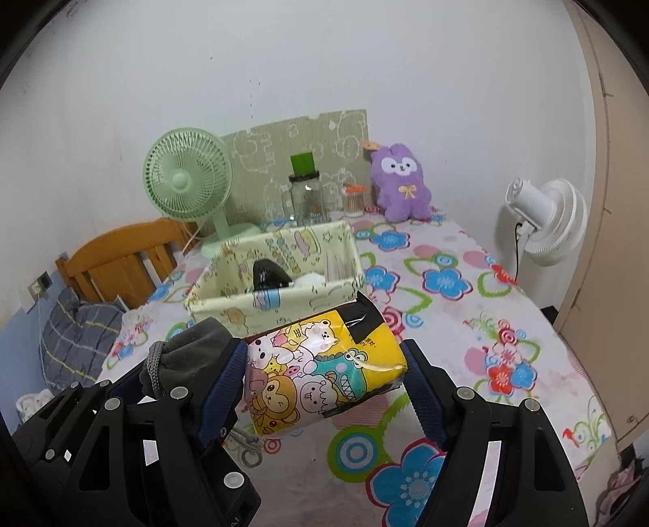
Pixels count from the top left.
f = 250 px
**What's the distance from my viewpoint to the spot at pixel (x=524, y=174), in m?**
Maybe 0.598 meters.

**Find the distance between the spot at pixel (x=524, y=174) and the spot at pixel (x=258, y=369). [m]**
Around 0.965 meters, point to point.

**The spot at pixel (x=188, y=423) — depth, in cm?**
It's roughly 6.1 centimeters from the lens.

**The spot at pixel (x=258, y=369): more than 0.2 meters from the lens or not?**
Nope

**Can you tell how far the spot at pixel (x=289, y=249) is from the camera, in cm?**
Depth: 36.5 centimeters.

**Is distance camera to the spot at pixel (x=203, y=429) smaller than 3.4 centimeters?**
Nope

